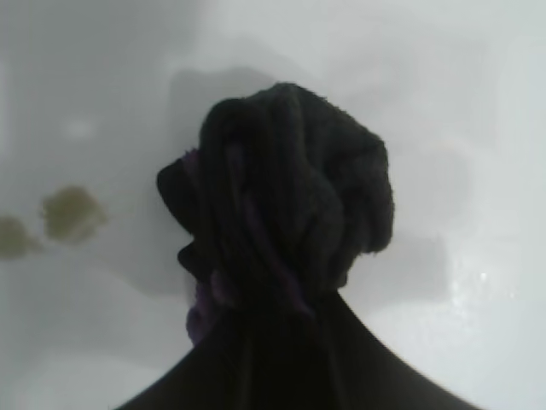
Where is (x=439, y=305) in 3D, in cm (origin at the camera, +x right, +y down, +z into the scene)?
(5.5, 3.7, 14.9)

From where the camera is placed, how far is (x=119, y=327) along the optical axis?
0.146 metres

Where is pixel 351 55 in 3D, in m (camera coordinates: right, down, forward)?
(0.025, -0.045, 0.142)

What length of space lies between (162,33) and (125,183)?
0.160 ft

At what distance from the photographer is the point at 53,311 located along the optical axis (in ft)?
0.475

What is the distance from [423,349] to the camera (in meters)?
0.150

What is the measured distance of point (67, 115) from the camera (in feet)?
0.463

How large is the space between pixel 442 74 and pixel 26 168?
0.139m

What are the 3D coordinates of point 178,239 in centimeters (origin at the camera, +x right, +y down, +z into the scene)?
(-3.2, 1.4, 14.3)

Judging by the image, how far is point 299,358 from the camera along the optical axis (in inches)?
3.47

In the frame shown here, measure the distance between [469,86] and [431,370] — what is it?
96mm

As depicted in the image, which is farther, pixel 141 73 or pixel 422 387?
pixel 141 73

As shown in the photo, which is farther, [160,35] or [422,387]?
[160,35]

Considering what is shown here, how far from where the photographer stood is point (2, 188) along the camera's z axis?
0.143m

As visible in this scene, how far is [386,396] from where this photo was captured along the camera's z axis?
6.5 centimetres

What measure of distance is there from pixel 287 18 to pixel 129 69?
5.3 centimetres

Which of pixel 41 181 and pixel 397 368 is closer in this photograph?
pixel 397 368

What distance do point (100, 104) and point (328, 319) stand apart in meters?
0.100

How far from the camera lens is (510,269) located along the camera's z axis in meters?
0.149

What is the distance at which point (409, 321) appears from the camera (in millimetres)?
149

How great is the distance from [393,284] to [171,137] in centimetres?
8.8
